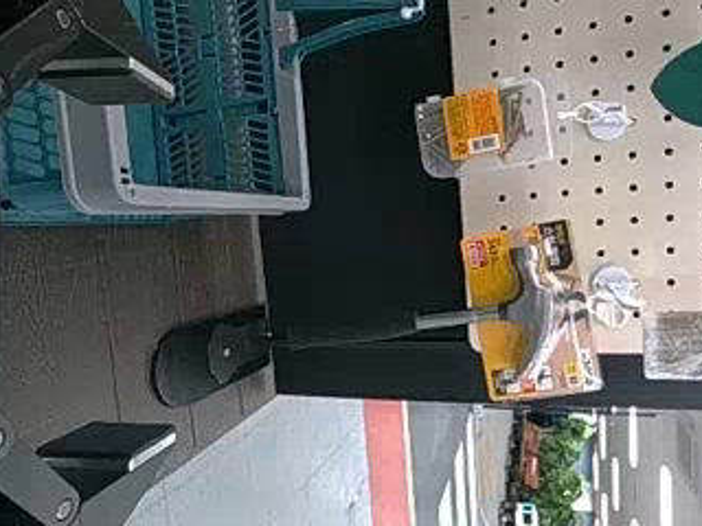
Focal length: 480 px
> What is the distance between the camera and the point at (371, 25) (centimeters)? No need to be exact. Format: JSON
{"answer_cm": 39}
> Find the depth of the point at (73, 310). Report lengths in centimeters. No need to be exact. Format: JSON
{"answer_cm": 42}
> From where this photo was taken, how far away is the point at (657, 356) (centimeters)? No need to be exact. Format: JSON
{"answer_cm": 34}
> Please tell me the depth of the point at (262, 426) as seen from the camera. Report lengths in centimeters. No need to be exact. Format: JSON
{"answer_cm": 192}
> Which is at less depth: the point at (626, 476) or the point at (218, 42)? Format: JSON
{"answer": "point at (218, 42)"}
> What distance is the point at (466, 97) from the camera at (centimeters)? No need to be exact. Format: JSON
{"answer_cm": 37}
